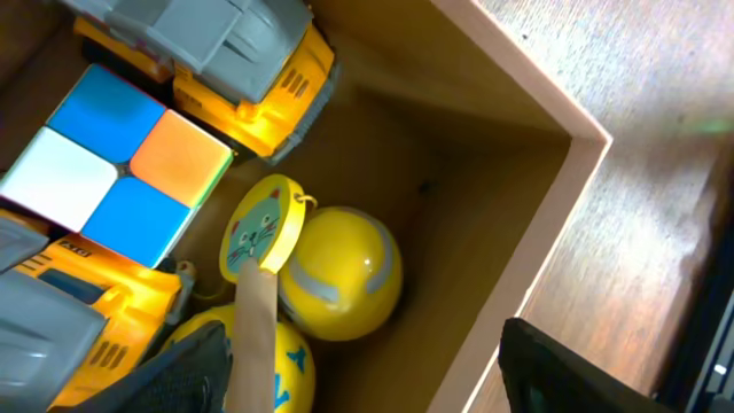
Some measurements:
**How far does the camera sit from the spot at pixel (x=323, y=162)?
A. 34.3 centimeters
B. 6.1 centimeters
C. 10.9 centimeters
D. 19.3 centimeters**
D

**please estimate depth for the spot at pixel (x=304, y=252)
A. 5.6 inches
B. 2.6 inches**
A

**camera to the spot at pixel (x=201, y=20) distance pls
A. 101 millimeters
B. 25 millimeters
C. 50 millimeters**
A

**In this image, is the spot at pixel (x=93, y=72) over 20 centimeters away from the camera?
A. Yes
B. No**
B

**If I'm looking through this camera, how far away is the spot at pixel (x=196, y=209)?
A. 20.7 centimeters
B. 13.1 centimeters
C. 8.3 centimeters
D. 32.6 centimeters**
B

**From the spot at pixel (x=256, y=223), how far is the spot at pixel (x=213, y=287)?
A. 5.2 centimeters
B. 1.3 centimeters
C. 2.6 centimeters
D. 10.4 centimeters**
A

